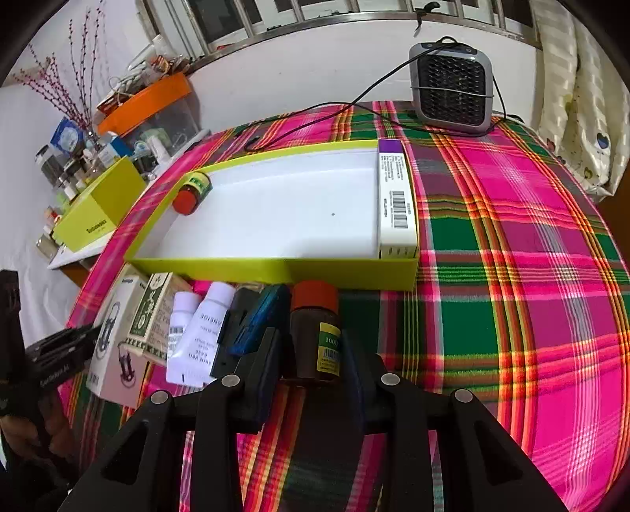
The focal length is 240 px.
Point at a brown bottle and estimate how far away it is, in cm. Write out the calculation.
Location: (315, 333)
Edge pixels: (290, 331), (340, 334)
Size in the image = √((340 - 290)² + (334 - 331)²) = 50 px
Physical size ≈ 2.3 cm
Depth = focal length × physical size / size in the image = 240 × 2.3 / 50 = 11.0 cm
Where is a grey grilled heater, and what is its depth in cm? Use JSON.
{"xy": [445, 88], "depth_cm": 21.6}
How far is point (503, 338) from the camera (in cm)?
11.1
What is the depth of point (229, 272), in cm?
17.3
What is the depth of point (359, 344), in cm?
10.0
